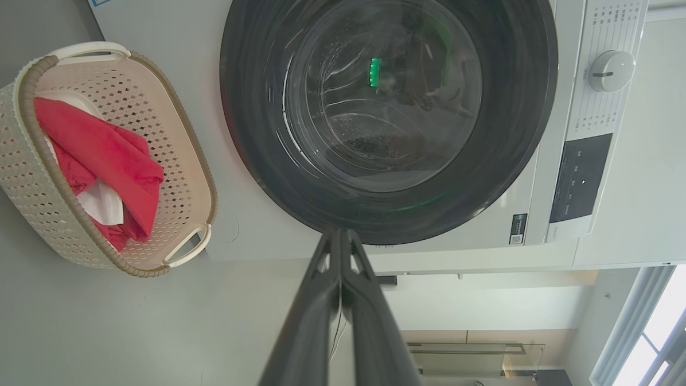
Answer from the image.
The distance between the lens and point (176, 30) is 0.40 m.
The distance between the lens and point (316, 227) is 0.49 m.
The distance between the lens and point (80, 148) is 0.32 m.
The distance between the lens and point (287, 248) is 0.57 m.
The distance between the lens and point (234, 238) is 0.57 m.
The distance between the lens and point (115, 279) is 0.43 m.
